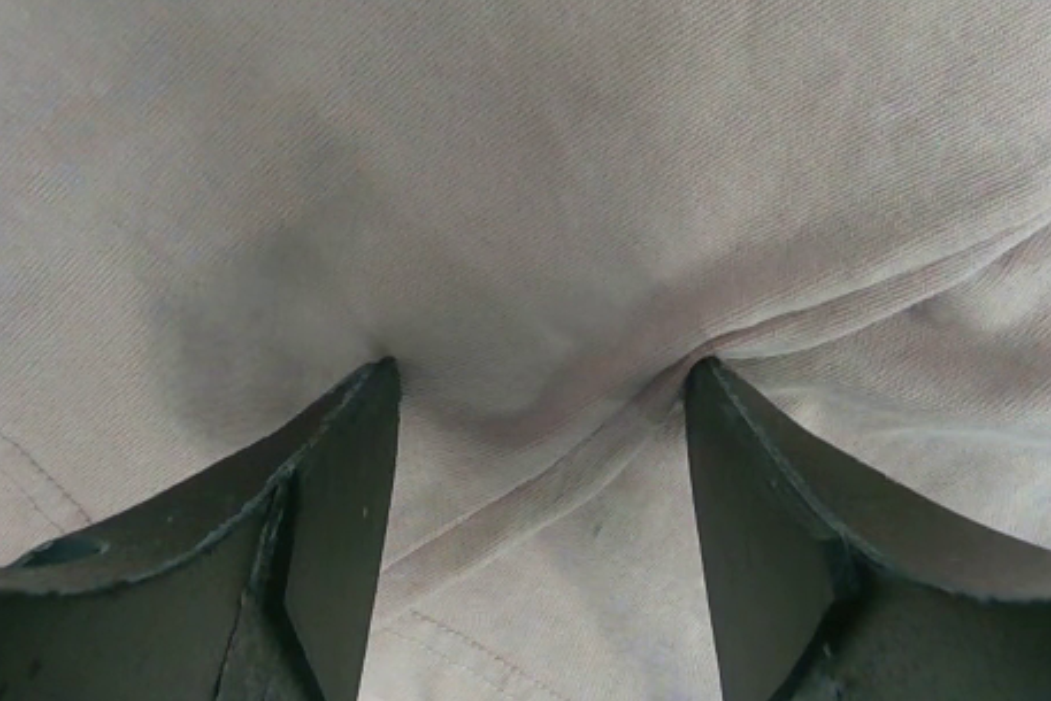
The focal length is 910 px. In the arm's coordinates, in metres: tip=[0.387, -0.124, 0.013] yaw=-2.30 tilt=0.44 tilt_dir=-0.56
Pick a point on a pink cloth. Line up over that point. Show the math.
Pink cloth: at (543, 58)
Spot straight below the gripper: (538, 380)
Gap right in the picture: about 0.002 m
Gap up in the picture: about 0.054 m
Picture right, in the arm's axes = (cos(yaw), sin(yaw)) = (cos(-2.30), sin(-2.30)) = (-0.666, -0.746)
Picture up, in the arm's axes = (-sin(yaw), cos(yaw)) = (0.746, -0.666)
Move = gap right * picture right + gap up * picture up = 0.002 * (-0.666, -0.746) + 0.054 * (0.746, -0.666) = (0.039, -0.037) m
Target = tip + move = (0.387, -0.124) + (0.039, -0.037) = (0.426, -0.161) m
Length of the move = sqrt(0.039^2 + (-0.037)^2) = 0.054 m
Lined up to begin with (within 0.02 m)? 0.054 >= 0.02, so no
